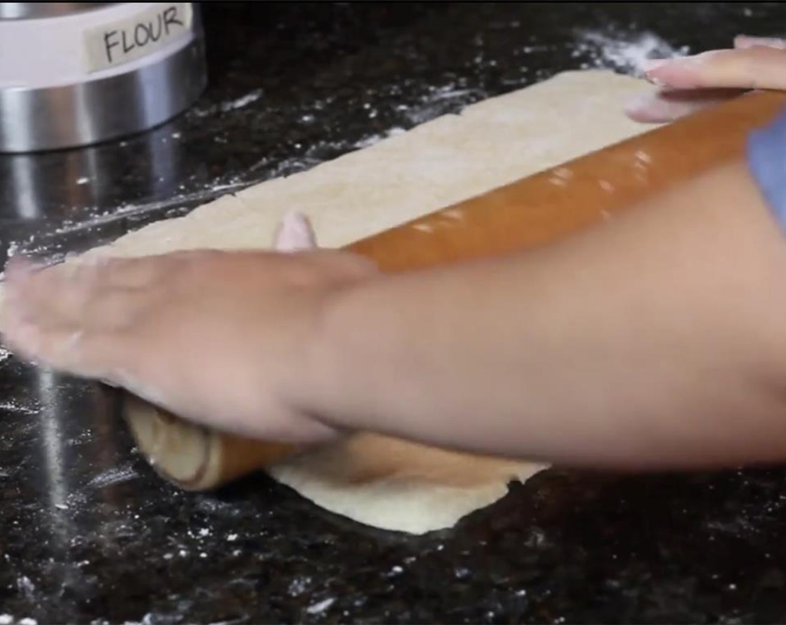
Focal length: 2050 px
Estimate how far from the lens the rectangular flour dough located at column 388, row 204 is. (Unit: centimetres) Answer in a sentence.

The depth of the rectangular flour dough located at column 388, row 204 is 116.0 cm.

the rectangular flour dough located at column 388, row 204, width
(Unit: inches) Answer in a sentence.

The width of the rectangular flour dough located at column 388, row 204 is 10.2 in.

